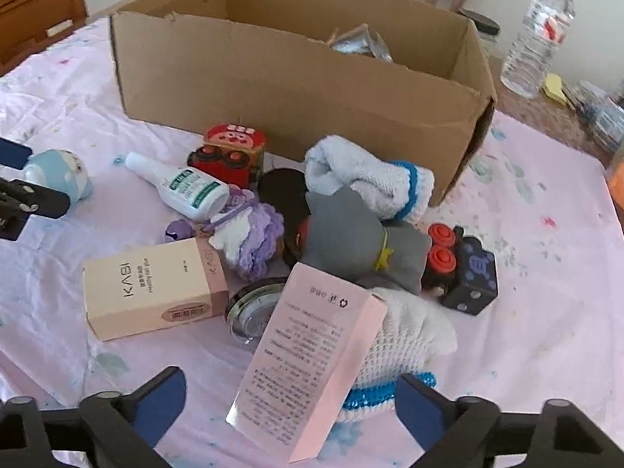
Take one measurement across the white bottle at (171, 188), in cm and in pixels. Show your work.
True size ≈ 2.7 cm
Edges: (164, 202), (183, 167)
Size in pixels = √((183 - 164)² + (202 - 167)²) = 40 px
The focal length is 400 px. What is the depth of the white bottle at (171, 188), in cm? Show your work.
Distance = focal length × true size / size in pixels = 400 × 2.7 / 40 = 27.0 cm
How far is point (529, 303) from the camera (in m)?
0.253
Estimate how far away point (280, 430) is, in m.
0.156
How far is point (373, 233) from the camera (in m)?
0.215
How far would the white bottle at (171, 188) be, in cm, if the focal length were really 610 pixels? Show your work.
Distance = focal length × true size / size in pixels = 610 × 2.7 / 40 = 41.2 cm
